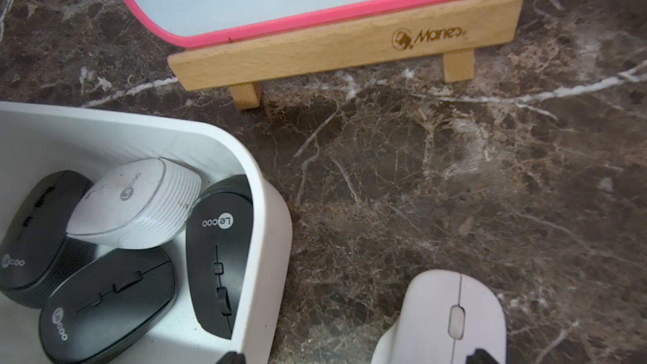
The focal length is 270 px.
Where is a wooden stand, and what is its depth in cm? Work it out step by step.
Location: (344, 51)
Opposite edges: (189, 90), (515, 30)
Apparent size = √((515 − 189)² + (90 − 30)²) = 331 px
Actual size ≈ 18.9 cm
Depth = focal length × actual size / apparent size = 270 × 18.9 / 331 = 15.4 cm
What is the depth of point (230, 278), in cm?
16.1
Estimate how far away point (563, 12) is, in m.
0.182
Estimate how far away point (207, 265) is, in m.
0.164
